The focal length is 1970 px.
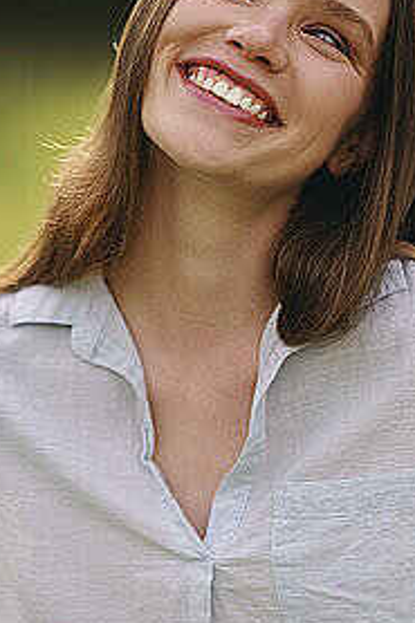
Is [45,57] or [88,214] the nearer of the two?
[88,214]

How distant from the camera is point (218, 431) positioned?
7.02 ft

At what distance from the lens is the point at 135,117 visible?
2214mm

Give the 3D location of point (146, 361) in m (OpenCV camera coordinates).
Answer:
(-0.07, 0.06, 2.19)

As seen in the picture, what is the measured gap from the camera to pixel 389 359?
6.90 ft

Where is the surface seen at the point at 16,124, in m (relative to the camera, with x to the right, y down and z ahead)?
(-1.59, -1.56, 16.43)

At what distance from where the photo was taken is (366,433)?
82.1 inches

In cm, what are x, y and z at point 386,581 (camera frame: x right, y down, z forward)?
(19, 28, 207)

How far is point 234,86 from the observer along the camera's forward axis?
2083mm

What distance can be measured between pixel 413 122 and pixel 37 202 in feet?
38.1

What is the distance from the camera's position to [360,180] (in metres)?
2.24

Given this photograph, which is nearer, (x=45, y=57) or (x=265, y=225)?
(x=265, y=225)

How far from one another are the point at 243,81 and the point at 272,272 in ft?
0.77

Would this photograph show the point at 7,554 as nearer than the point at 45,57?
Yes

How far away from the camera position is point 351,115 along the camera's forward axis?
7.12 ft

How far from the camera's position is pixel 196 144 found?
207cm

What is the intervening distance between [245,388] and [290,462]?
4.3 inches

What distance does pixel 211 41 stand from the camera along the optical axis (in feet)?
6.94

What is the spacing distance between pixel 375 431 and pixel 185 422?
0.70 ft

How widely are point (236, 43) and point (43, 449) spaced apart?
0.48 m

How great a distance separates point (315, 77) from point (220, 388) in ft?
1.16
